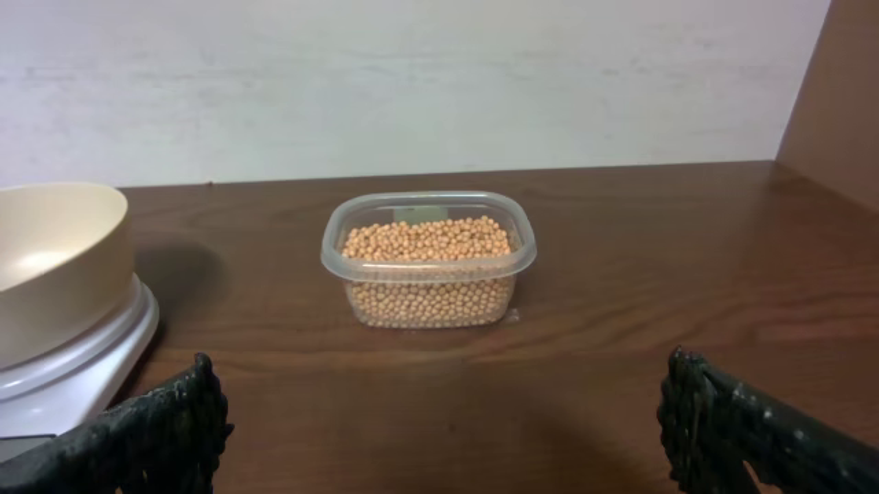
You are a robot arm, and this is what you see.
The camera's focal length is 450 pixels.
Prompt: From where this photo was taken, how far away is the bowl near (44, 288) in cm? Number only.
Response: 24.8

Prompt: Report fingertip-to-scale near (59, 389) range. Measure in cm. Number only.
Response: 30.2

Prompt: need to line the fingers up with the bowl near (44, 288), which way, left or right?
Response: left

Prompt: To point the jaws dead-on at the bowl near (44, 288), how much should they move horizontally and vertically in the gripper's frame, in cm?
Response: 22.1 left, then 5.5 down

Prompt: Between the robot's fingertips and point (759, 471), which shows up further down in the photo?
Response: point (759, 471)

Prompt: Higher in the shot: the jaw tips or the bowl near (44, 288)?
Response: the bowl near (44, 288)

